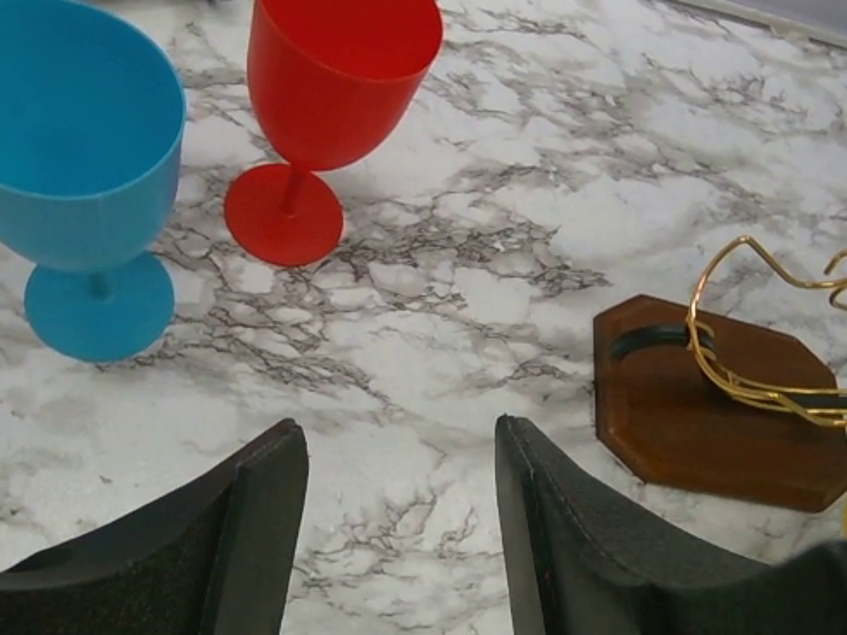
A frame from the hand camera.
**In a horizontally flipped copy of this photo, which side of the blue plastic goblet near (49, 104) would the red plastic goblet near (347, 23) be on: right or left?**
left

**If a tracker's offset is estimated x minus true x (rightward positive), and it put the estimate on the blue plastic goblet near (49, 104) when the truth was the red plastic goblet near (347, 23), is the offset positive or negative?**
negative

